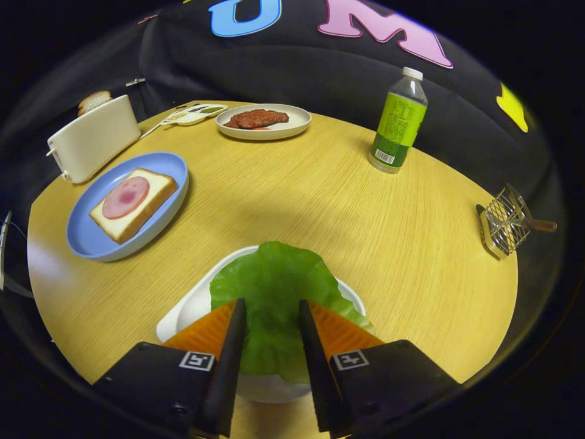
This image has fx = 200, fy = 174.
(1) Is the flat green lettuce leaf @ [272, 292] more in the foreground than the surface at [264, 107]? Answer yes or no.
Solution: yes
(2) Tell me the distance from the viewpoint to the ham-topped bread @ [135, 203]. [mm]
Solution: I'd estimate 177 mm.
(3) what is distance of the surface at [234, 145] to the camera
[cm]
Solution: It's about 31 cm away.
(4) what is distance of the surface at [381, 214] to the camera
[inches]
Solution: 9 in.
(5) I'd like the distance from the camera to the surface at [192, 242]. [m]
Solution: Roughly 0.18 m from the viewpoint.
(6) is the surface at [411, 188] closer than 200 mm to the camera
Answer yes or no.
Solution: no
